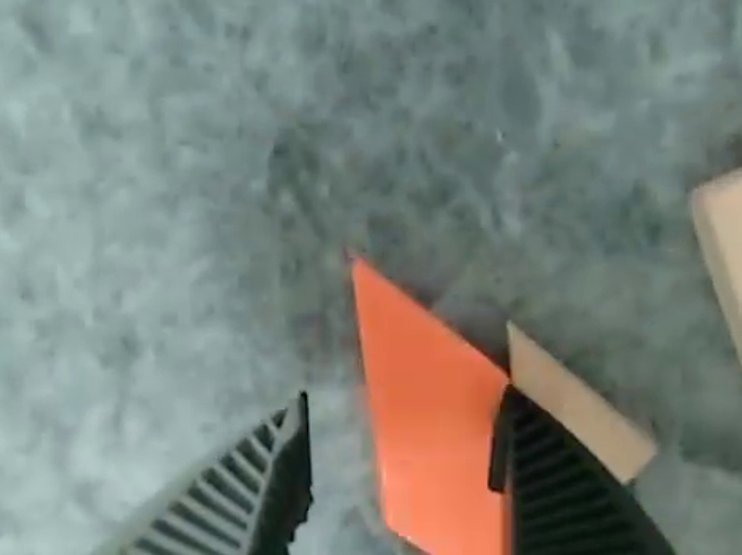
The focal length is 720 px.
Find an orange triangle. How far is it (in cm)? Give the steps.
Position in the image: (437, 389)
Edge pixels: (373, 434), (494, 419)
Size in the image = sqrt((494 - 373)**2 + (434 - 419)**2) = 122 px
True size ~ 2.1 cm
Distance = focal length * true size / size in the image = 720 * 2.1 / 122 = 12.4 cm
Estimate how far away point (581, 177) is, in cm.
12.0
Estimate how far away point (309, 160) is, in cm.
11.9
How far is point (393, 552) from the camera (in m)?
0.143
